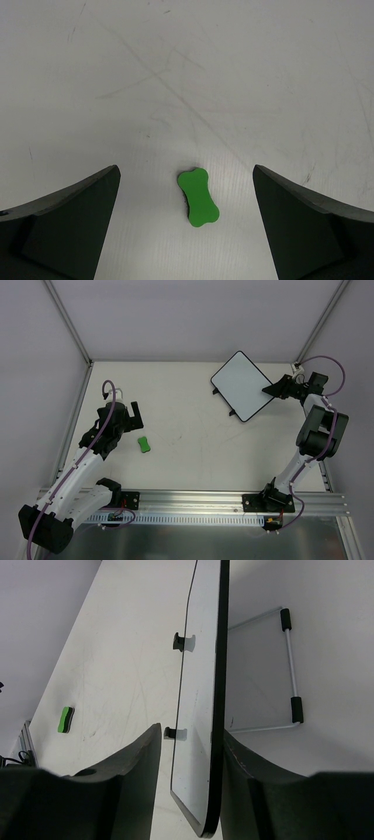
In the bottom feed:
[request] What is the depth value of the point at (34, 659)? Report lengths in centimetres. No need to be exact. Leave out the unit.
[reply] 87
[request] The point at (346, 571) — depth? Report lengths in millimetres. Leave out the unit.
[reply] 243
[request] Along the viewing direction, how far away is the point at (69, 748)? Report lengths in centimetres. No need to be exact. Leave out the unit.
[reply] 58
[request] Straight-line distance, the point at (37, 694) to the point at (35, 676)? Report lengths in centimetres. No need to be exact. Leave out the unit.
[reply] 8
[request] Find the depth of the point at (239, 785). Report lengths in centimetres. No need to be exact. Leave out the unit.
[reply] 8
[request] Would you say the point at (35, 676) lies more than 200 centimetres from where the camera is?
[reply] no
